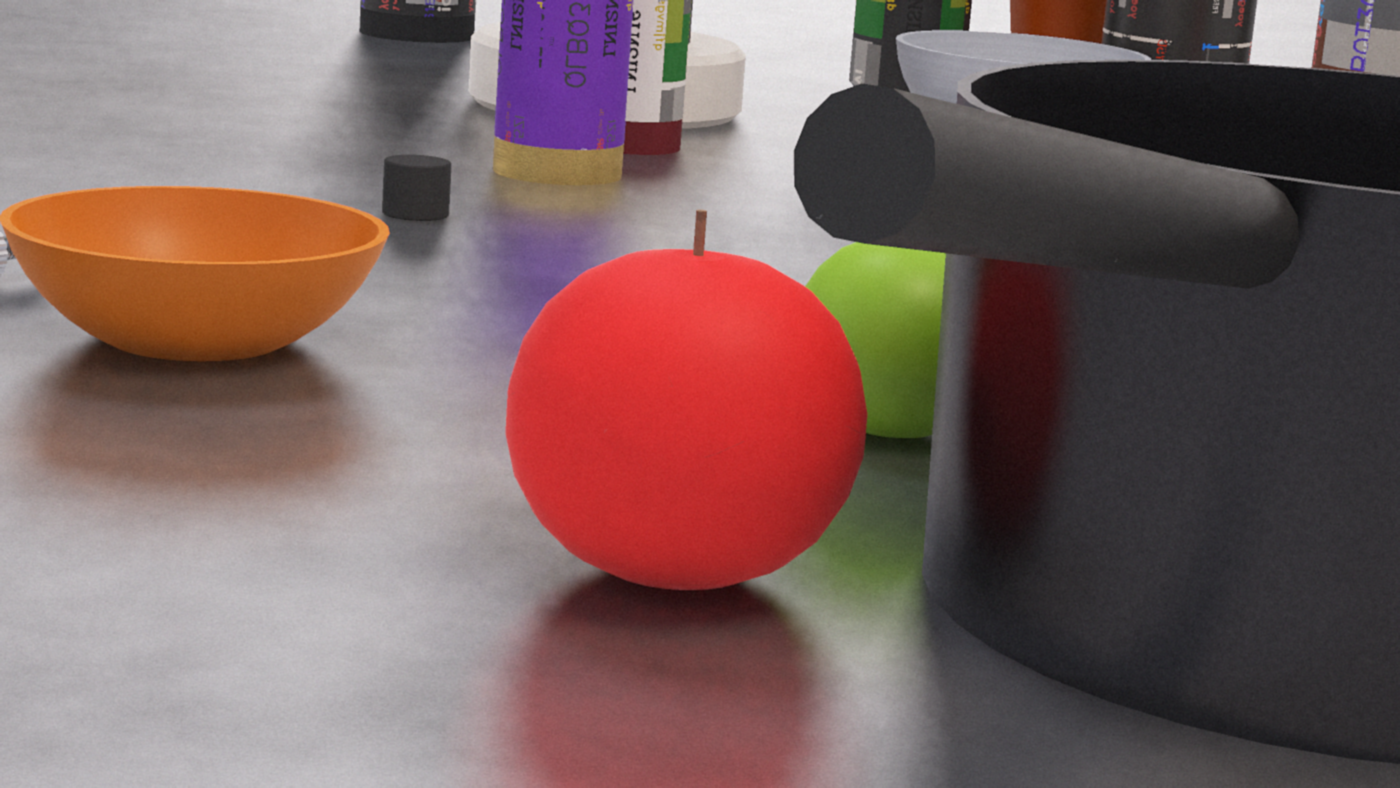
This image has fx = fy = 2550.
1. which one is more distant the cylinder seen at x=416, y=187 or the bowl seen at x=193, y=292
the cylinder
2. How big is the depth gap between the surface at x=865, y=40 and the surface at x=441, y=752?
roughly 894 mm
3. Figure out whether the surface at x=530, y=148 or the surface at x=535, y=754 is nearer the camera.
the surface at x=535, y=754
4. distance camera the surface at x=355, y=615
roughly 550 mm
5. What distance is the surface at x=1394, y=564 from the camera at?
roughly 500 mm
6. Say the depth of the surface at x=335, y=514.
roughly 616 mm
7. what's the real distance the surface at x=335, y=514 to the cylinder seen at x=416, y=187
roughly 365 mm
